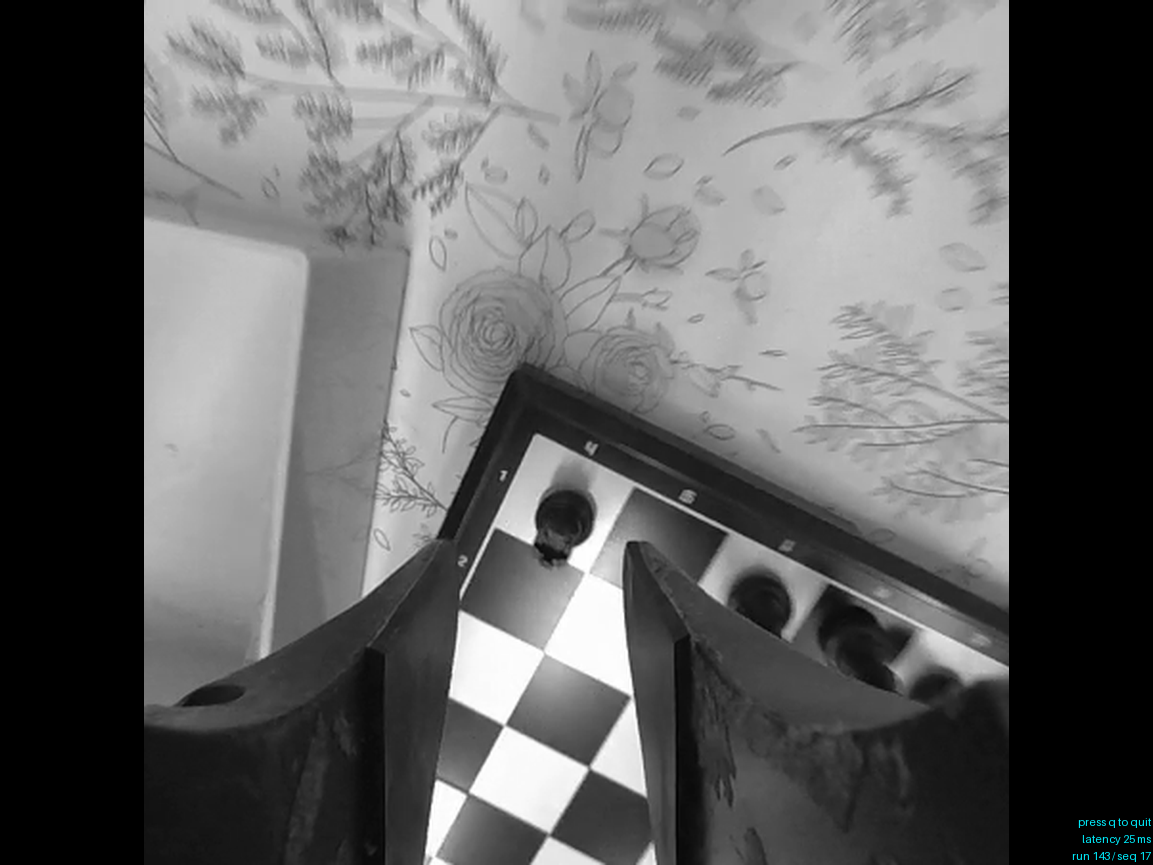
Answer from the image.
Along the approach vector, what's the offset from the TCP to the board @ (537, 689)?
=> 0.021 meters
